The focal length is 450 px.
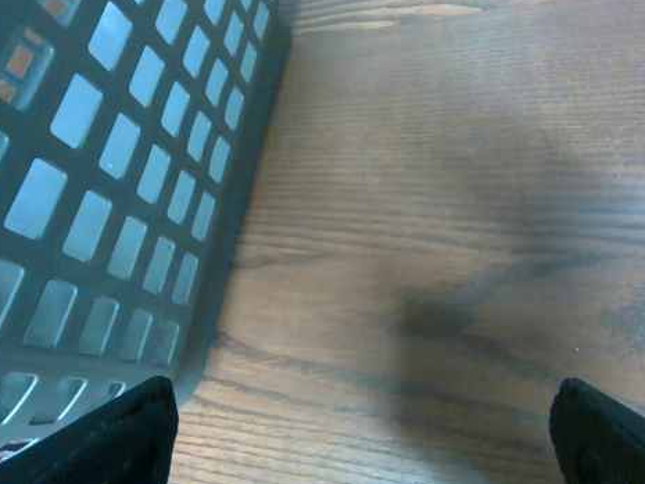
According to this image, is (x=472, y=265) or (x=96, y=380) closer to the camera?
(x=96, y=380)

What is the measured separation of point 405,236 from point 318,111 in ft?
0.375

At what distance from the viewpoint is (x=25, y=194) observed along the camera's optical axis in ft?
0.485

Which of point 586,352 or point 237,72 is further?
point 237,72

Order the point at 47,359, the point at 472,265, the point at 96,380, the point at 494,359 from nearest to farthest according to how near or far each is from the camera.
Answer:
the point at 47,359 < the point at 96,380 < the point at 494,359 < the point at 472,265

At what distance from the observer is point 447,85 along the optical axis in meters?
0.280

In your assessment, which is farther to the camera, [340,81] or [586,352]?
[340,81]

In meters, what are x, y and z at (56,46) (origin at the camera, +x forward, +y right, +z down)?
(0.154, -0.087, -0.064)

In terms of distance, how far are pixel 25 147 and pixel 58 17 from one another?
46mm

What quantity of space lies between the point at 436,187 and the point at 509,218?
0.045 metres

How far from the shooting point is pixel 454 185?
0.252 meters

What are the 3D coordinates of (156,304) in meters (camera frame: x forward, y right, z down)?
(0.208, -0.074, 0.028)

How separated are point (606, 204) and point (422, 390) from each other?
5.24 inches

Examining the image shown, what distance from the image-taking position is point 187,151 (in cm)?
22.4

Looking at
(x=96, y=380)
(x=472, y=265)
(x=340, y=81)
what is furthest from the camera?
(x=340, y=81)

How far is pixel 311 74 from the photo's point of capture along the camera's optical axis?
0.324 m

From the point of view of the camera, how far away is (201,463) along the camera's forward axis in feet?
0.800

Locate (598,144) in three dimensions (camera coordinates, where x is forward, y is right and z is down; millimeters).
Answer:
(231, 149, -53)

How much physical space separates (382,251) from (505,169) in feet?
0.272

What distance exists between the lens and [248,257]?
0.283 meters

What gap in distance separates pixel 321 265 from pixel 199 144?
9.3 centimetres

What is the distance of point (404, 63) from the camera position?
0.981ft

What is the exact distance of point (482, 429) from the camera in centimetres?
20.2
